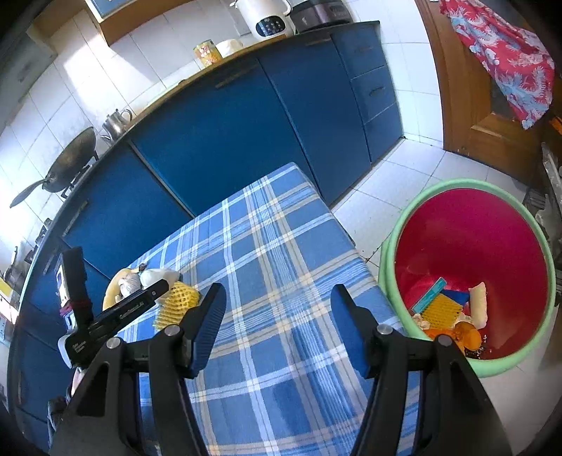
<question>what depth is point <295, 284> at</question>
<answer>About 8.8 in</answer>
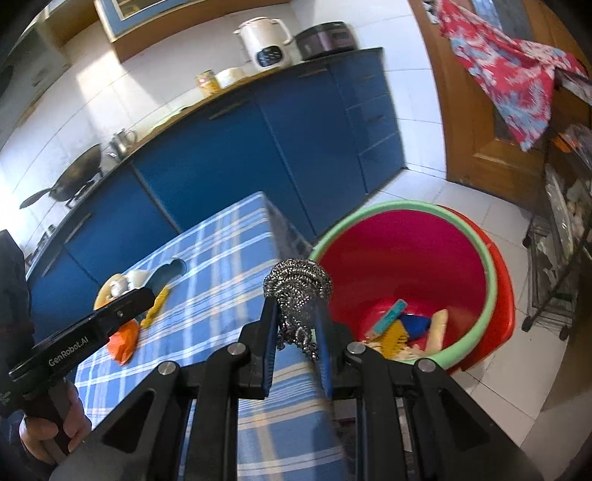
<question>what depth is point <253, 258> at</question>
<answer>About 12.9 in</answer>
